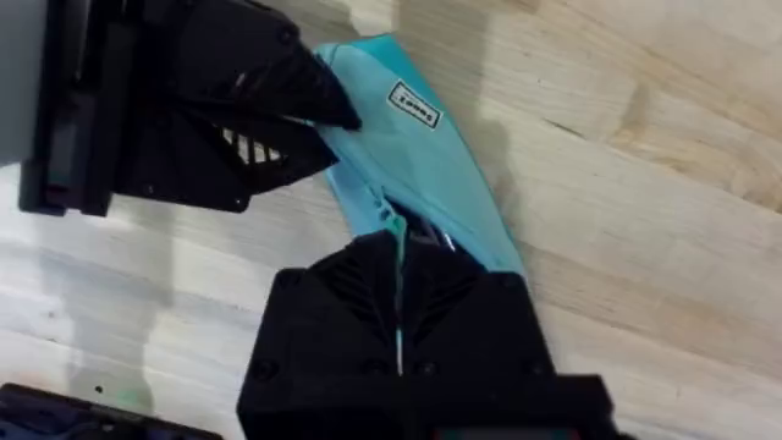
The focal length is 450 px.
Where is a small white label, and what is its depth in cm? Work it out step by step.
Position in the image: (403, 97)
Opposite edges: (392, 89), (437, 124)
Size in the image = √((437 - 392)² + (124 - 89)²) = 57 px
True size ≈ 3.3 cm
Depth = focal length × true size / size in the image = 450 × 3.3 / 57 = 26.1 cm
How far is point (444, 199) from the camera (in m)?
0.24
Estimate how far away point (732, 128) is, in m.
0.31
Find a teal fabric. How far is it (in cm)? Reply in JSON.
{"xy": [408, 165], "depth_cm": 23.1}
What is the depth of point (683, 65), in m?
0.29
